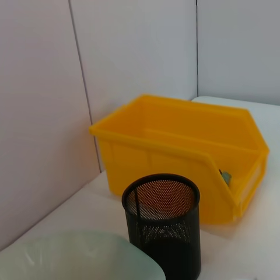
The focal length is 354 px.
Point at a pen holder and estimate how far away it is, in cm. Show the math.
Position in the image: (162, 228)
Endpoints: (127, 227), (198, 226)
Apparent size = sqrt((198 - 127)^2 + (227 - 226)^2) = 71 px
Physical size: about 7.5 cm
Distance = focal length * physical size / apparent size = 354 * 7.5 / 71 = 37.4 cm
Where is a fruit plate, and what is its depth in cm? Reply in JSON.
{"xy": [76, 256], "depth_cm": 39.5}
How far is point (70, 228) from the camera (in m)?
0.494
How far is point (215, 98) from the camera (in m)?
0.887
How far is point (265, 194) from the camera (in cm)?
52.8
